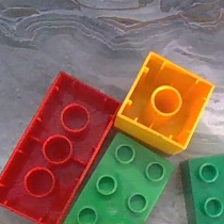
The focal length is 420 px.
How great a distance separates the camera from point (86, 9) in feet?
0.745

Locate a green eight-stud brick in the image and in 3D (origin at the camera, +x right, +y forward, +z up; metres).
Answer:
(110,210), at (0.000, 0.187, -0.044)

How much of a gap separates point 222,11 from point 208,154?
0.266ft

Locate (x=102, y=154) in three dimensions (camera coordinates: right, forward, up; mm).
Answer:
(-4, 202, -20)

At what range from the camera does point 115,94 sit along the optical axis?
219 mm

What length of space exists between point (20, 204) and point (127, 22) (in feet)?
0.351

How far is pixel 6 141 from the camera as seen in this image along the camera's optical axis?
211 mm

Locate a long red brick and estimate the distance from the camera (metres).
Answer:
(53, 149), 0.193 metres

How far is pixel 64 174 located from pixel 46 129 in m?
0.022

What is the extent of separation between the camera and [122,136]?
0.633 ft

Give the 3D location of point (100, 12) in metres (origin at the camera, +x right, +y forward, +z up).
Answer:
(-0.005, 0.227, 0.052)

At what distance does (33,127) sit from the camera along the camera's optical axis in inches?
7.58

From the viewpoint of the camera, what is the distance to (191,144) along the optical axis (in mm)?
215

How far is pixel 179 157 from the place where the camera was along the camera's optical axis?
21.4 centimetres

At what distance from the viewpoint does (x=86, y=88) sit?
195mm

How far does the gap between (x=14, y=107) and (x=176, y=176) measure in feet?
0.286

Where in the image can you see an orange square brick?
(163, 100)
